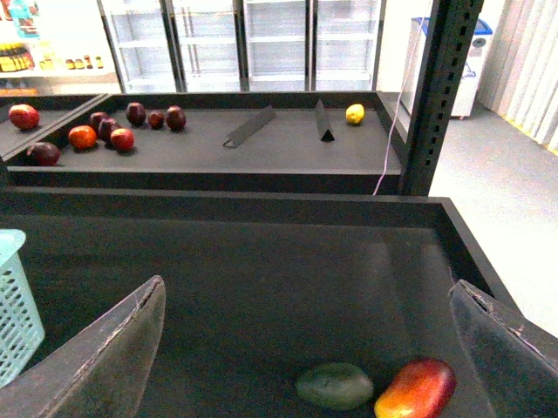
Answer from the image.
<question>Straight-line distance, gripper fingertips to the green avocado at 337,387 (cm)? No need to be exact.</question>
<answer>The green avocado at 337,387 is 40 cm away.</answer>
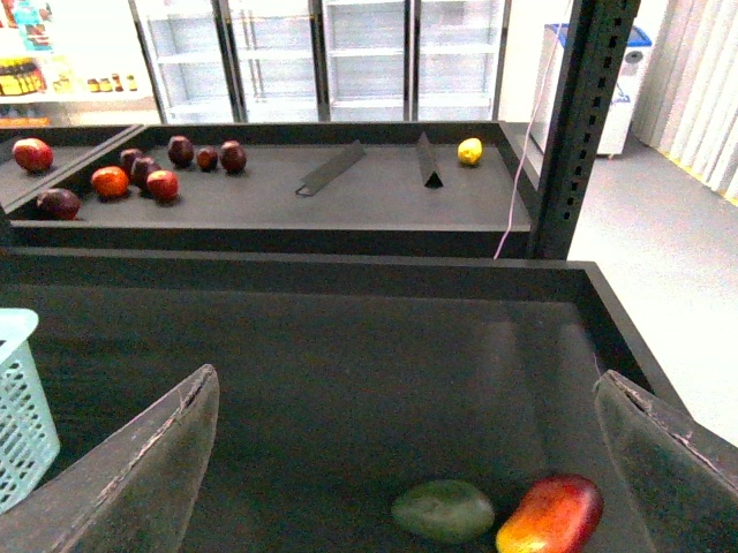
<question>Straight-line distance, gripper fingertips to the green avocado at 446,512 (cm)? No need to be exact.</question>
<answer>The green avocado at 446,512 is 40 cm away.</answer>
